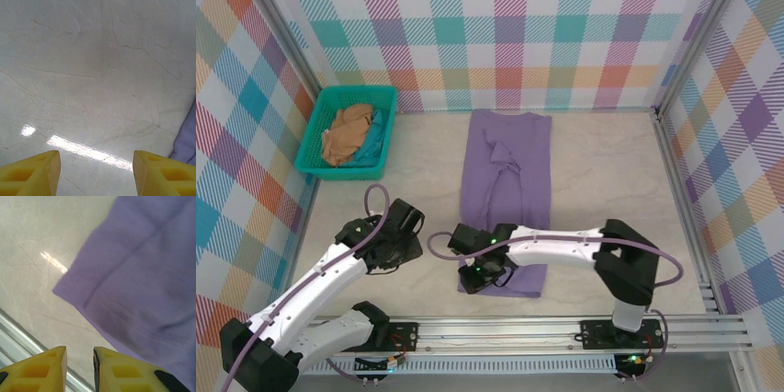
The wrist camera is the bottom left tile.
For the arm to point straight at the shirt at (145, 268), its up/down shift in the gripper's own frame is 0.039 m up.
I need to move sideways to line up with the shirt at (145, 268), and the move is 0.045 m right.
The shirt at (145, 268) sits 0.111 m from the camera.
